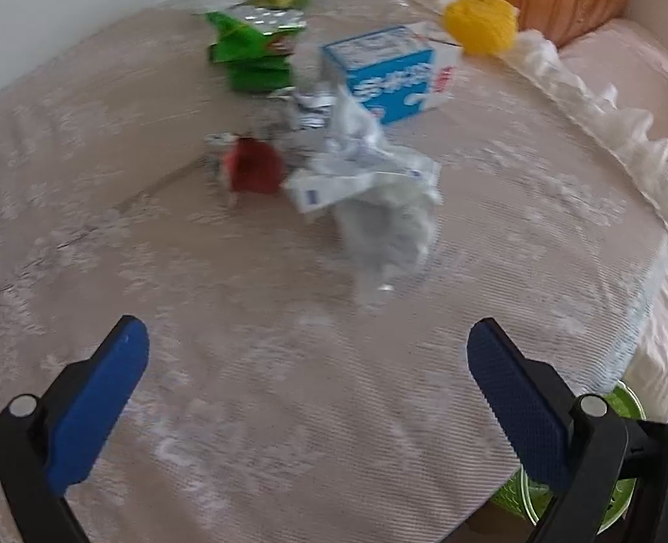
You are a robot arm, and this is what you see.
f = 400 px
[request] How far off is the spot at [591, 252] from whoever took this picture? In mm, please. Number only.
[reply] 262
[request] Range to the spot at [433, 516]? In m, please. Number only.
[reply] 0.189
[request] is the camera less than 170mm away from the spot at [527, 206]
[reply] no
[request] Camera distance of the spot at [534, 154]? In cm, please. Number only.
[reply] 29.7
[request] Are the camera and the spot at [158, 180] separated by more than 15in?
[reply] no
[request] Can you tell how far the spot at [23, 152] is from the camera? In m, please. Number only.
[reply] 0.270
